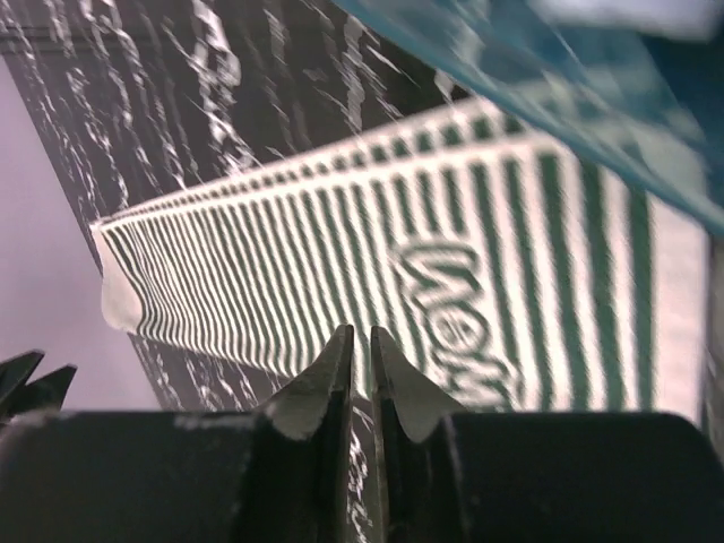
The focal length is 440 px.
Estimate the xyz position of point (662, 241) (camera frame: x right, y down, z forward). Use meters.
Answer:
(0.119, -0.014, 0.176)

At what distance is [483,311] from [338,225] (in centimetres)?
11.3

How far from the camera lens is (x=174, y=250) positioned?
1.590ft

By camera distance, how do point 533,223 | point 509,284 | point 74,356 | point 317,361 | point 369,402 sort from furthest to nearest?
point 74,356, point 369,402, point 509,284, point 533,223, point 317,361

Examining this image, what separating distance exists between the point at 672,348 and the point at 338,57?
222 millimetres

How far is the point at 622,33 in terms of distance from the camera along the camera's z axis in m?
0.160

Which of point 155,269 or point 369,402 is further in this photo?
point 155,269

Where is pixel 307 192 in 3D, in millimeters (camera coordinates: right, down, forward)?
(-41, -58, 307)

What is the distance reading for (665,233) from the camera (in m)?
0.175

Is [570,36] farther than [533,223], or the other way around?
[533,223]

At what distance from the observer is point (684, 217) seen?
16.9 cm

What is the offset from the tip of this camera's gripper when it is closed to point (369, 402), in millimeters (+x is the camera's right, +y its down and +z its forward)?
(4, 83, 210)

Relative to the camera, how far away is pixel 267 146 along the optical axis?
0.319 m

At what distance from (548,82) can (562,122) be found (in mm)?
18

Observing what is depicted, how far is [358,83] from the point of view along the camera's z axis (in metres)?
0.246

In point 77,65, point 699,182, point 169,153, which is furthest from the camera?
point 77,65

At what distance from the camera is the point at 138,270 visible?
22.59 inches

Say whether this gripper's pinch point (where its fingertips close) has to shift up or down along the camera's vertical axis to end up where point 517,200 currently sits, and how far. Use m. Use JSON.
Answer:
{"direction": "up", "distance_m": 0.055}

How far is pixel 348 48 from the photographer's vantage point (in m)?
0.241

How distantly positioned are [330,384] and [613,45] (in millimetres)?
163

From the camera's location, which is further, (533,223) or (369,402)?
(369,402)

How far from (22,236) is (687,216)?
0.836 meters

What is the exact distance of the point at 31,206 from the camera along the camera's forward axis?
2.248 ft

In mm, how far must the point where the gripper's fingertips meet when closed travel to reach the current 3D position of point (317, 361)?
43

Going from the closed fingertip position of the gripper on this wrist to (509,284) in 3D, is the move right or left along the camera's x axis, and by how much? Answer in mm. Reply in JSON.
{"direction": "right", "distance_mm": 76}

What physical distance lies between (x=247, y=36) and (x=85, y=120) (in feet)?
1.124

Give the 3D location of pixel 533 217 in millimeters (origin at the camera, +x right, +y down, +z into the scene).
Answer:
(78, -28, 208)
